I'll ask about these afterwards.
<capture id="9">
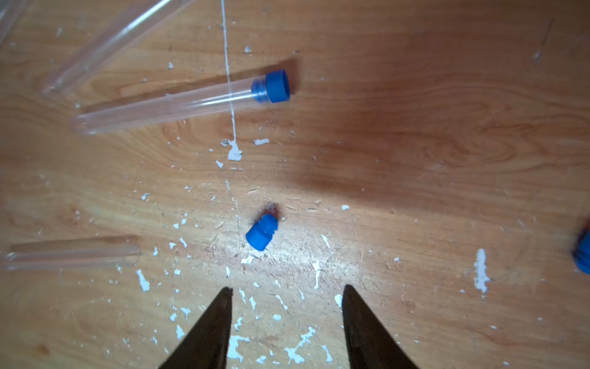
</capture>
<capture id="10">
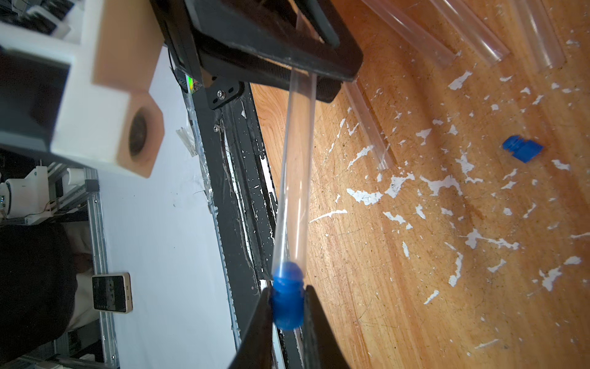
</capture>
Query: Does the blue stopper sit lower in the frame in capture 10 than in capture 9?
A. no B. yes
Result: B. yes
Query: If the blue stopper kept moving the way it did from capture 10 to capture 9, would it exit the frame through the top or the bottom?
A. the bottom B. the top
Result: B. the top
